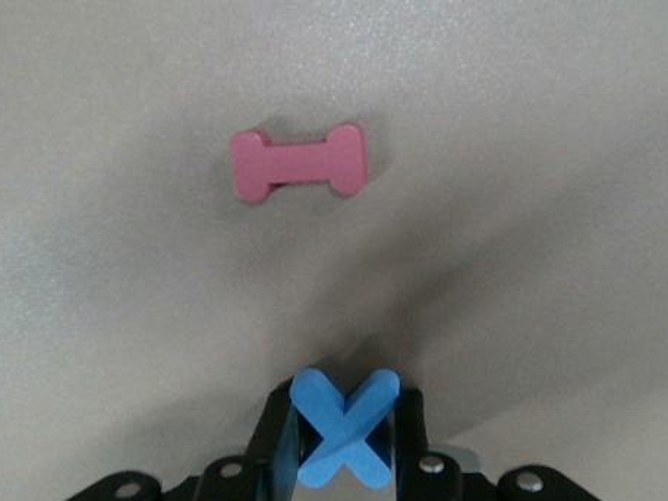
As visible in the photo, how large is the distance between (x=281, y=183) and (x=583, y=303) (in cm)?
8.4

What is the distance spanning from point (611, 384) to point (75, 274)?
0.481ft

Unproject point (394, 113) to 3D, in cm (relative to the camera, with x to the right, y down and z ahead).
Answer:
(1.5, -3.4, 13.6)

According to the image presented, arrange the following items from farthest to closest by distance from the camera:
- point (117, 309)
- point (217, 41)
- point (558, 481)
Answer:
1. point (117, 309)
2. point (217, 41)
3. point (558, 481)

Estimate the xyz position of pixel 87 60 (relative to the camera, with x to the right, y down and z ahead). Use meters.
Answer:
(-0.060, -0.046, 0.139)

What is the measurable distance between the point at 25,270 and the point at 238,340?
0.192ft

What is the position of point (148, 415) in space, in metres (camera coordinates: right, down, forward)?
(-0.051, 0.045, 0.165)

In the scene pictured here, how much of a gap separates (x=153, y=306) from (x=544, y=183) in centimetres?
10.7

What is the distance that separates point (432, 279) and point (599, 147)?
5.4cm

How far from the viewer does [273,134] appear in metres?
0.14

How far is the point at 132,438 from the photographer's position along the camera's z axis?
6.58 inches

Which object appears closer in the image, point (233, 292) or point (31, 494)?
point (233, 292)

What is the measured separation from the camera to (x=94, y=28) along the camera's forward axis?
5.39 inches

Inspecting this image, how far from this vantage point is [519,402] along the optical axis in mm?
155

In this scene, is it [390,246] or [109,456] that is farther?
[109,456]

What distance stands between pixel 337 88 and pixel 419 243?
0.145 ft

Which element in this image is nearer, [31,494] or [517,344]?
[517,344]

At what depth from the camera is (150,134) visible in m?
0.14

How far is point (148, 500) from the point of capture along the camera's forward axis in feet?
0.37

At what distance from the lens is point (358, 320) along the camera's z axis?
5.98 inches

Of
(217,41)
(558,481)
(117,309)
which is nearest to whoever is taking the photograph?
(558,481)

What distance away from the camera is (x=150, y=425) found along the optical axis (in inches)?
6.52

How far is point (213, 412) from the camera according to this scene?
16.3cm
